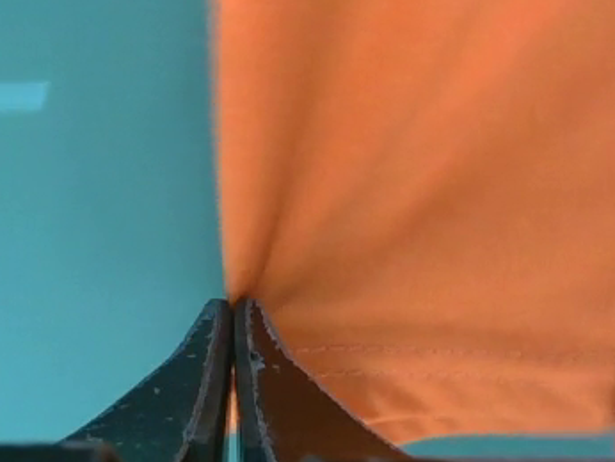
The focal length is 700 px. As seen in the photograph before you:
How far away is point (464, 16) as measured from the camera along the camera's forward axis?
130mm

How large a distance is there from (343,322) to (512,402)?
4.7cm

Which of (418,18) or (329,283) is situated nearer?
(418,18)

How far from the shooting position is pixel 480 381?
0.556 feet

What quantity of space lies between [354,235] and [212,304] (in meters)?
0.03

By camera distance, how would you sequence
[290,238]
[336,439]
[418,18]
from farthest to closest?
1. [290,238]
2. [418,18]
3. [336,439]

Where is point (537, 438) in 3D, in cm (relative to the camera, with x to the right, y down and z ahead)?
(5.8, 5.2, 18.1)

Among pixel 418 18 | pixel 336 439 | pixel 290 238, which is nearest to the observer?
pixel 336 439

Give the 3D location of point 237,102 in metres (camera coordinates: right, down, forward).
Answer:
(-0.014, -0.026, 0.138)

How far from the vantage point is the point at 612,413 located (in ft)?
0.58

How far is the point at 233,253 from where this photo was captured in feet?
0.51

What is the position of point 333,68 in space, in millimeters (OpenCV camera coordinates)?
(5, -31, 133)

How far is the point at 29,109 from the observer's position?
140mm

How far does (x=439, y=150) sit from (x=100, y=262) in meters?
0.08

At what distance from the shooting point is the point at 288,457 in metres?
0.07

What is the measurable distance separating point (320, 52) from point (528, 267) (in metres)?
0.07

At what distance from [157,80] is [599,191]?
94 mm

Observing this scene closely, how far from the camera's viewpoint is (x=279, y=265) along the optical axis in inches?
6.05

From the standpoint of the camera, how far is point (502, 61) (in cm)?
13.4

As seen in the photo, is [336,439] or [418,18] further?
[418,18]

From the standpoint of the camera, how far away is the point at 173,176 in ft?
0.48

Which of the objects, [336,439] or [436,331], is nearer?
[336,439]
